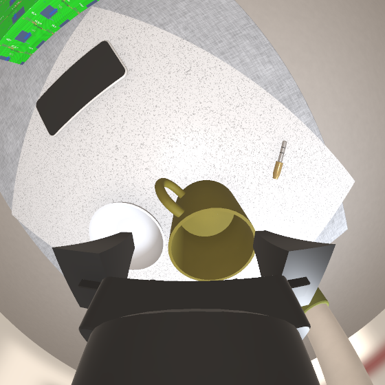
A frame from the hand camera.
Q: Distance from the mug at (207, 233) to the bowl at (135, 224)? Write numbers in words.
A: Eleven centimetres
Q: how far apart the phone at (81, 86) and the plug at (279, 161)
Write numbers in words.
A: Twenty-nine centimetres
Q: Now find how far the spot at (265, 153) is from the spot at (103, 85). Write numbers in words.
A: Twenty-three centimetres
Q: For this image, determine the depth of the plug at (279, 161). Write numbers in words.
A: Twenty-four centimetres
